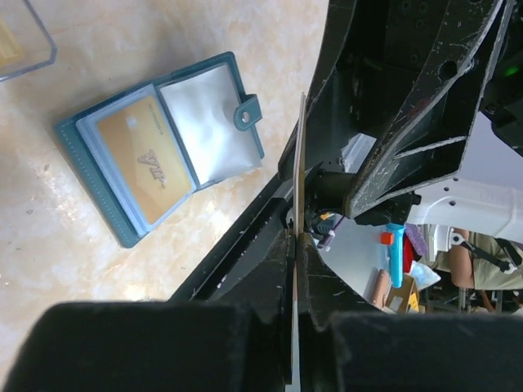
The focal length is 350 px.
Question: Comparing the card holder at (157, 143) with the orange-yellow credit card, which is smaller in real life?
Answer: The orange-yellow credit card

Question: What camera-frame translation would place the orange-yellow credit card at (133, 130) exactly where the card holder at (157, 143) is (left/right, up/down, forward/back)?
Answer: Right: 1.0 centimeters, down: 0.7 centimeters, forward: 1.9 centimeters

